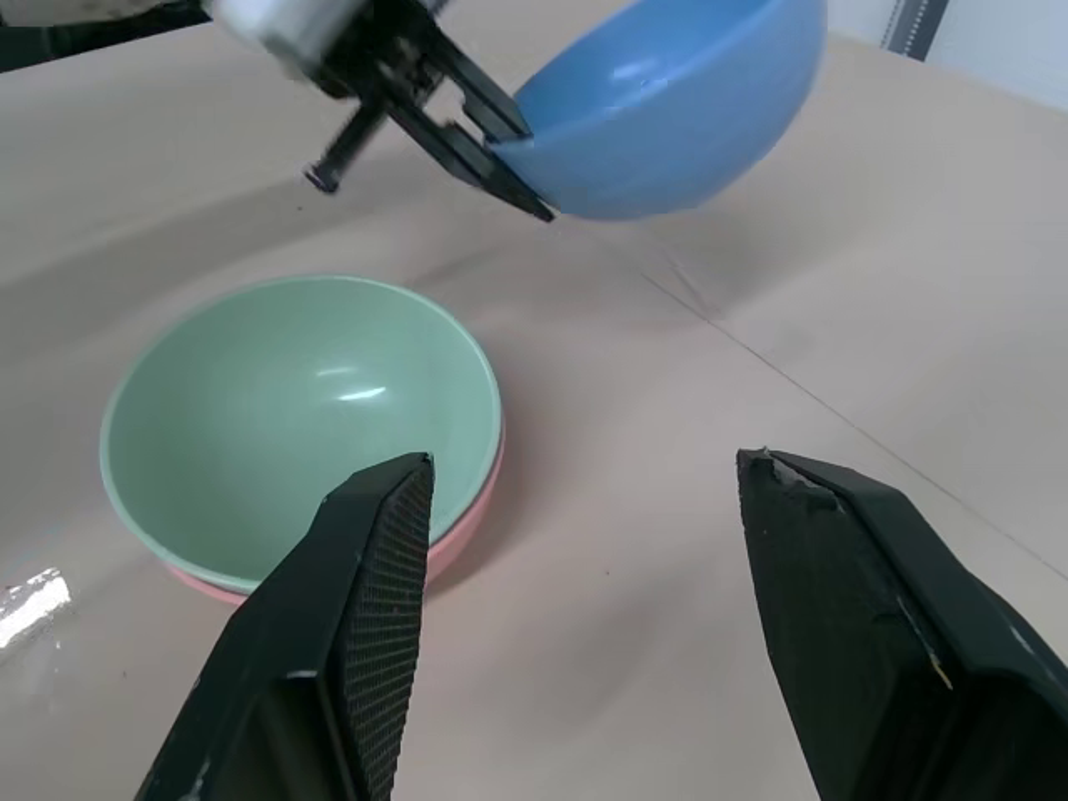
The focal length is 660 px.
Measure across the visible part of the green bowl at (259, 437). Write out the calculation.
Actual size ≈ 13.0 cm
Edges: (104, 479), (493, 374)
Size in the image = √((493 - 104)² + (479 - 374)²) = 403 px
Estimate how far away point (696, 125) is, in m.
0.22
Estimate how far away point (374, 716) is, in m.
0.07
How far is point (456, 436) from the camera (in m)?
0.27
